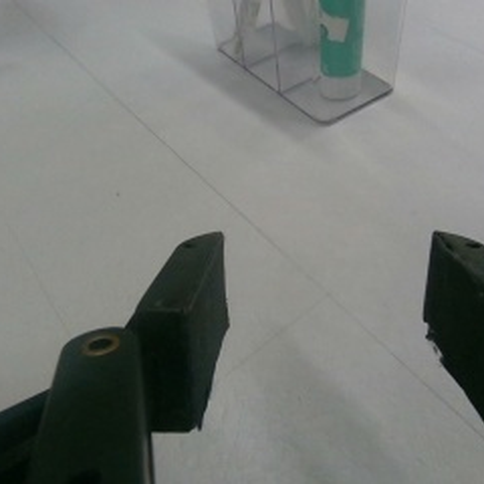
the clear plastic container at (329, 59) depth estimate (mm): 227
